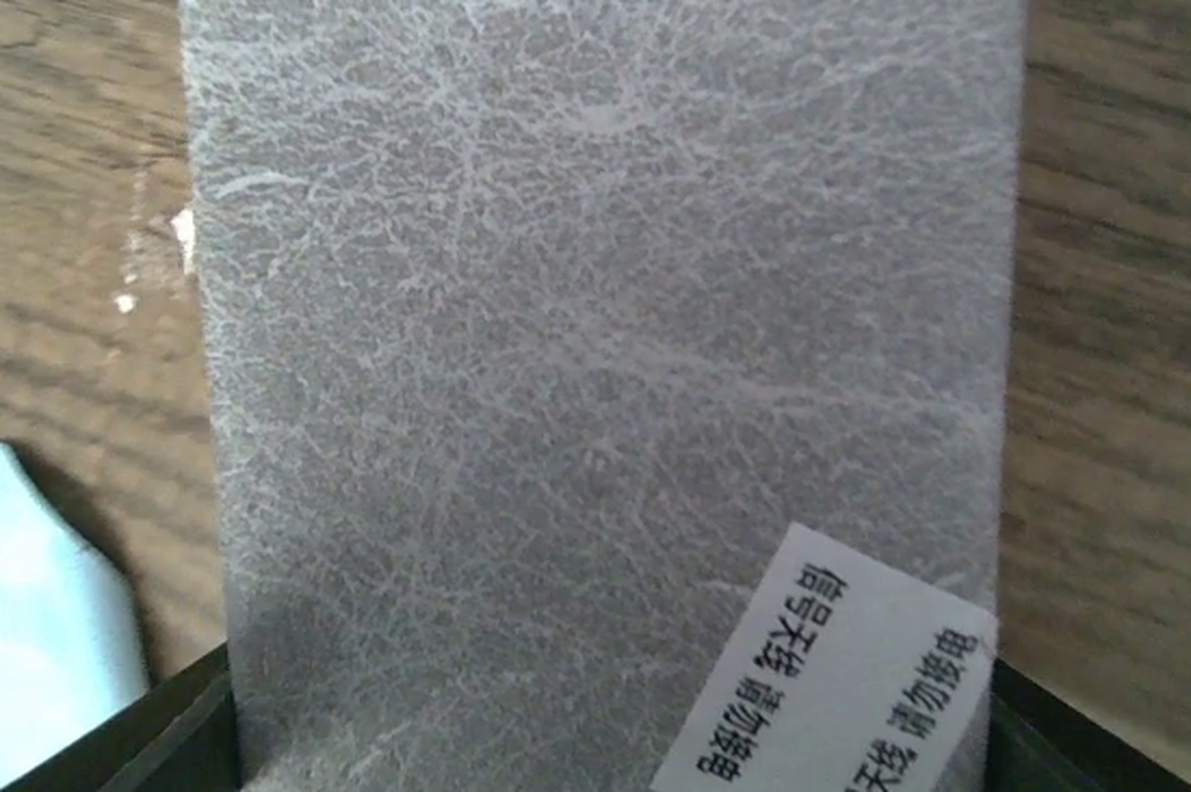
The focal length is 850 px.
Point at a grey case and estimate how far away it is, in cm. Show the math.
Location: (603, 163)
Edge pixels: (211, 374), (1003, 374)
Size in the image = 1003 - 211 = 792 px
Real size: about 6.3 cm
Depth = focal length * real size / size in the image = 850 * 6.3 / 792 = 6.8 cm
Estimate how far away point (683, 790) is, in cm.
6.9
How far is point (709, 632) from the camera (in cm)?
6.8
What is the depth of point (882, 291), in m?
0.064
